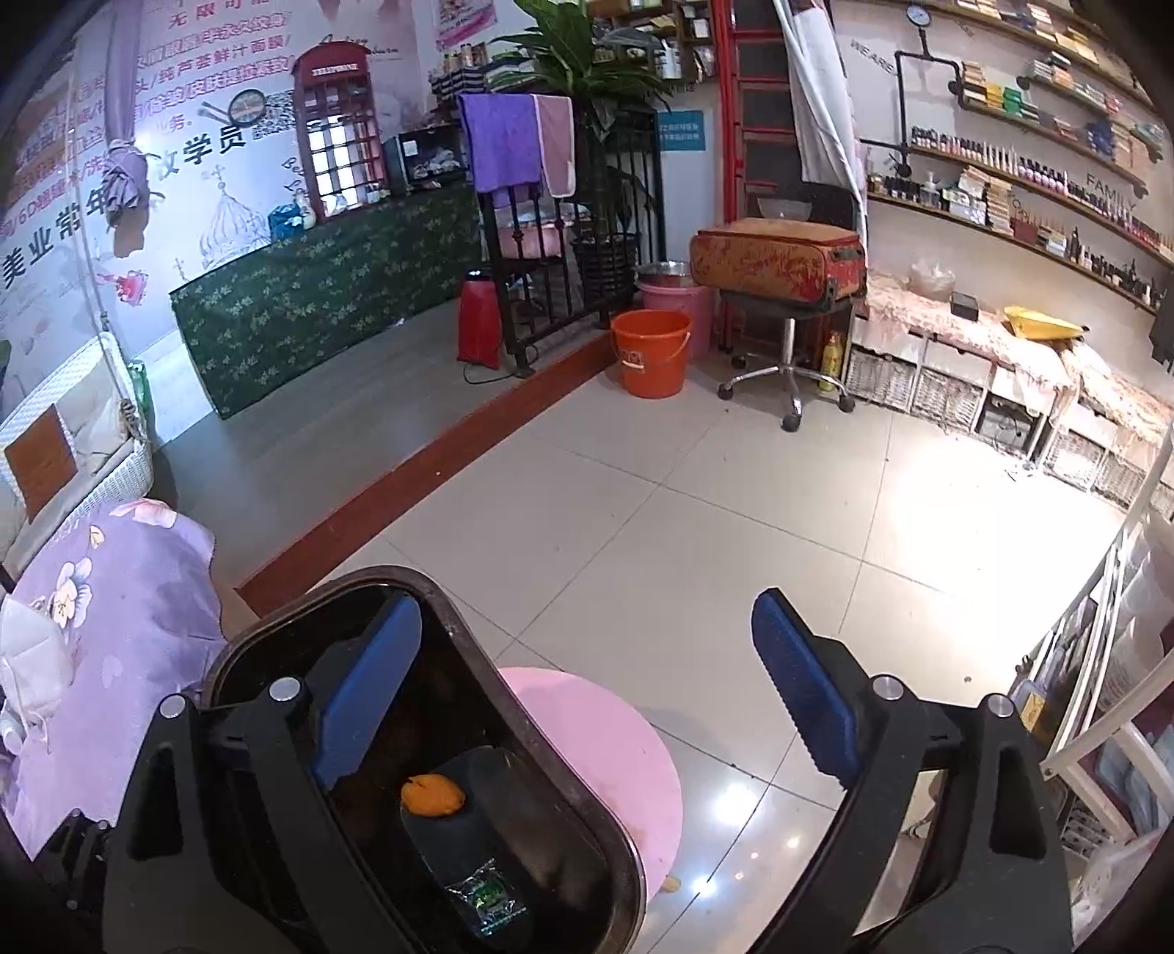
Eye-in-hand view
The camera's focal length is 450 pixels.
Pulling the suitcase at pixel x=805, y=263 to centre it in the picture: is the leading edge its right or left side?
Left.
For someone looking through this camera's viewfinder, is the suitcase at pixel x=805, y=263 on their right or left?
Right.
